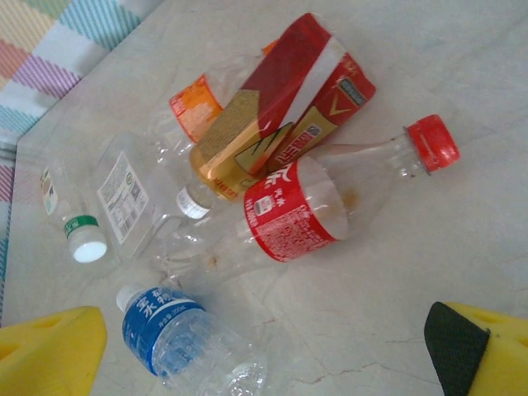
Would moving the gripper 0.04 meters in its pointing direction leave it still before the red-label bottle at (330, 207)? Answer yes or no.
yes

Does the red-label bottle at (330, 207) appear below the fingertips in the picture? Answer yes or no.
no

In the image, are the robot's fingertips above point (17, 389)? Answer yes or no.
yes

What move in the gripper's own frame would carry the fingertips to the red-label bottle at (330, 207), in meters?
right by 0.042, then down by 0.021, then forward by 0.111

